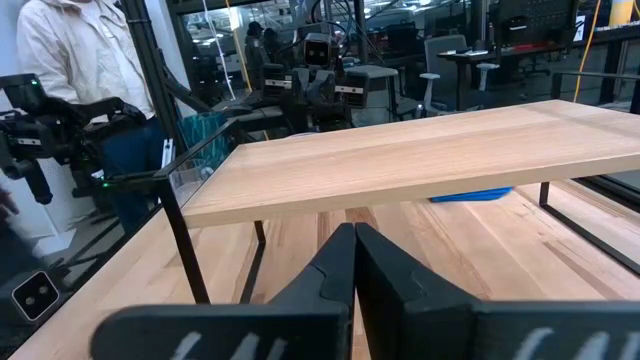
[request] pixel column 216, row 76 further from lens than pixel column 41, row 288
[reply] Yes
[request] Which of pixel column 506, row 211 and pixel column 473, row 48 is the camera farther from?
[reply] Pixel column 473, row 48
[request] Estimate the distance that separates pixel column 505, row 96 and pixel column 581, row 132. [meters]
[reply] 3.690 m
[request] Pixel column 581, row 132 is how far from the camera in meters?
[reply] 0.285 m
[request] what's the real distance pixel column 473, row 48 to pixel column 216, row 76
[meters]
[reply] 2.533 m
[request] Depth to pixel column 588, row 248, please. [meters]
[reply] 0.361 m
